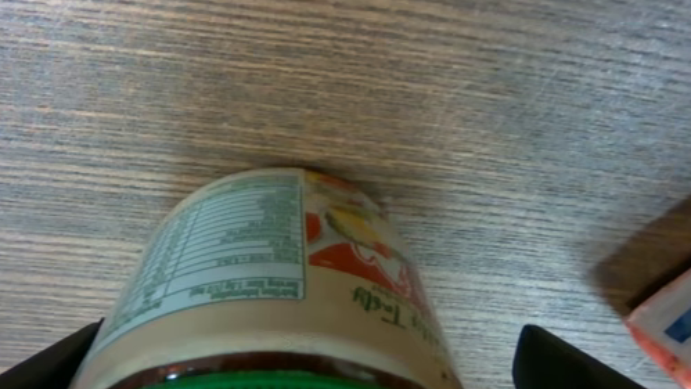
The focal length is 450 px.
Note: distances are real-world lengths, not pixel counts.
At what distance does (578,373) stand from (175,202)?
9.0cm

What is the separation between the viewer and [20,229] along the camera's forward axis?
0.11 metres

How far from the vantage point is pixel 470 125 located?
0.11 m

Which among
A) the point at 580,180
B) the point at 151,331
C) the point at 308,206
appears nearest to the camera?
the point at 151,331

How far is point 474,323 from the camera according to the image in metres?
0.13

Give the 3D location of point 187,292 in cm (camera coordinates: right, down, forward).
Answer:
(-2.4, 1.5, 6.6)

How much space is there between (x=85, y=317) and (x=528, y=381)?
0.11 metres

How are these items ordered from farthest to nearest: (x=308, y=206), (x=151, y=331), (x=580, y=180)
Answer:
(x=580, y=180), (x=308, y=206), (x=151, y=331)

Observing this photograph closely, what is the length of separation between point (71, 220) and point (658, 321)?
153 millimetres

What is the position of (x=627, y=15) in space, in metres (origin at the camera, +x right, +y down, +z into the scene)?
(0.060, -0.038, 0.098)

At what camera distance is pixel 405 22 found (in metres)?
0.09

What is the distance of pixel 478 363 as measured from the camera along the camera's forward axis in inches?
5.53

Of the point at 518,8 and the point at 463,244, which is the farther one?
the point at 463,244

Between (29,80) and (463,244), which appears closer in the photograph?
(29,80)

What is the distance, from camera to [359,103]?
0.10 m

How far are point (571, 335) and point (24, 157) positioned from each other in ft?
0.51

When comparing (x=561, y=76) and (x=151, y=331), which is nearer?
(x=151, y=331)

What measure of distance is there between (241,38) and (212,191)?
0.03 m

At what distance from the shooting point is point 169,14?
0.09 m

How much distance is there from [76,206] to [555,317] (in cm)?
13.4

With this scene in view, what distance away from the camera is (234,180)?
101 mm

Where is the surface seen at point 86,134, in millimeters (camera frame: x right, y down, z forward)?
(-59, -14, 98)

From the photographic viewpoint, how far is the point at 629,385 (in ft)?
0.23
